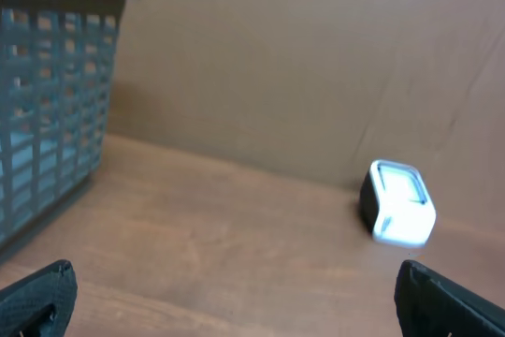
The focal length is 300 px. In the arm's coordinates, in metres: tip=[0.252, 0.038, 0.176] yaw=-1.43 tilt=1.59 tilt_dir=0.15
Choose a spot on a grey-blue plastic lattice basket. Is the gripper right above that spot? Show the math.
Grey-blue plastic lattice basket: pixel (22, 51)
Where the gripper would land: below the picture
Error right in the picture: about -0.171 m
Error up in the picture: about 0.180 m
Picture right, in the arm's axes = (cos(yaw), sin(yaw)) = (cos(-1.43), sin(-1.43)) = (0.140, -0.990)
Picture up, in the arm's axes = (-sin(yaw), cos(yaw)) = (0.990, 0.140)
Move = error right * picture right + error up * picture up = -0.171 * (0.140, -0.990) + 0.180 * (0.990, 0.140) = (0.154, 0.194) m
Target = tip + move = (0.252, 0.038) + (0.154, 0.194) = (0.406, 0.232) m
Distance to move = sqrt(0.154^2 + 0.194^2) = 0.248 m
Lined up (within 0.02 m)? 0.248 >= 0.02, so no
